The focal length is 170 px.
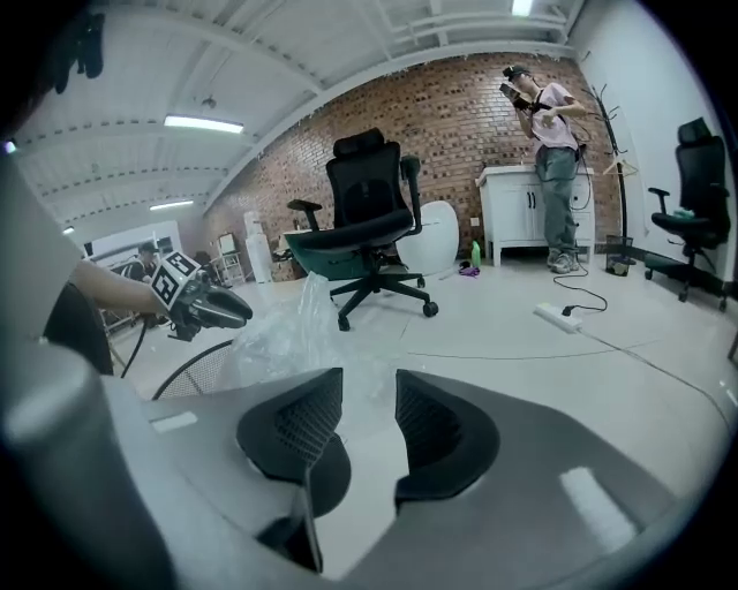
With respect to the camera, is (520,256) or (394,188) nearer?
(394,188)

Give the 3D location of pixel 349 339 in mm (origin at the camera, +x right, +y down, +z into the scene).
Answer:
(-75, 206, 698)

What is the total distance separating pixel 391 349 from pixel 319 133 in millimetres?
2826

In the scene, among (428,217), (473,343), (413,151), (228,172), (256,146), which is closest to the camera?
(473,343)

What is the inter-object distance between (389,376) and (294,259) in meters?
2.333

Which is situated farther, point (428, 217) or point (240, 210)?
point (240, 210)

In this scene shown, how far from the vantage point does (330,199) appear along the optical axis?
7.181 ft

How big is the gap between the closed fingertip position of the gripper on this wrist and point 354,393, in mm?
399

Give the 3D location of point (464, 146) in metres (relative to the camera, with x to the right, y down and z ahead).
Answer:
(0.977, -1.455, 1.343)

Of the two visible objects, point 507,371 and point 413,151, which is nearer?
point 507,371

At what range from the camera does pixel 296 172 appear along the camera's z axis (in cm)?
225.4

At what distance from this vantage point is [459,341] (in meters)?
0.542

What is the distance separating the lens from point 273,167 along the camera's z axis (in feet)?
7.894

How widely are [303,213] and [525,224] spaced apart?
2.698 metres

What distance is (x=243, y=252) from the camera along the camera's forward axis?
11.432 ft

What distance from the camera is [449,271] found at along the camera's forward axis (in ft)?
4.495

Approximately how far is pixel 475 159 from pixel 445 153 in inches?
12.32

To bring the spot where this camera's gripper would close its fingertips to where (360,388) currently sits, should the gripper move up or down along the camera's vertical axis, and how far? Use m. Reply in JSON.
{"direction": "down", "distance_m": 0.222}

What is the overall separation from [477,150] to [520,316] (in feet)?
5.729

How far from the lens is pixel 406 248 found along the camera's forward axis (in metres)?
1.343

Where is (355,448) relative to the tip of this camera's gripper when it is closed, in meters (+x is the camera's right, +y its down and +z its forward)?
(-0.019, 0.277, 0.179)

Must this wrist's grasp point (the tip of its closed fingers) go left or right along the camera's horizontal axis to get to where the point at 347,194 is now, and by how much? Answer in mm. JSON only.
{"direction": "left", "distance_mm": 126}

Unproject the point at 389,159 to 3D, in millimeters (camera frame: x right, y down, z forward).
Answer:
(131, -816, 941)

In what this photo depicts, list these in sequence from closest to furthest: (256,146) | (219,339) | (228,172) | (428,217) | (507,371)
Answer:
(507,371) → (219,339) → (428,217) → (256,146) → (228,172)

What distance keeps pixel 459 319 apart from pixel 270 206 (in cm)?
335.3

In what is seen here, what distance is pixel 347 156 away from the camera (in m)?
1.012

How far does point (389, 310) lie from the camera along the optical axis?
2.939ft
